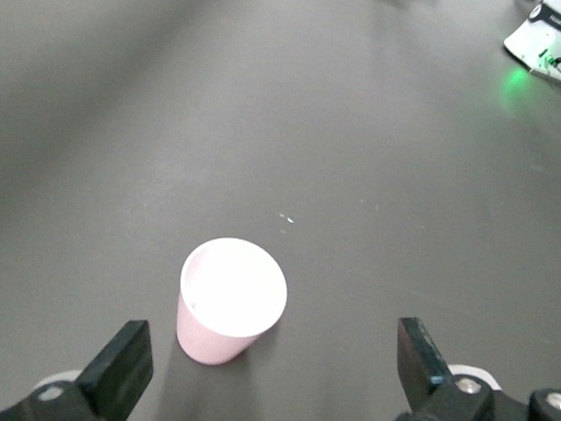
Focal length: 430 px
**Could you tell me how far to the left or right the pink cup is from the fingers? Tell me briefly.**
I'd say 0.048 metres left.

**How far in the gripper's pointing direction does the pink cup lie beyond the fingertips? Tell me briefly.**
Around 0.175 metres forward.

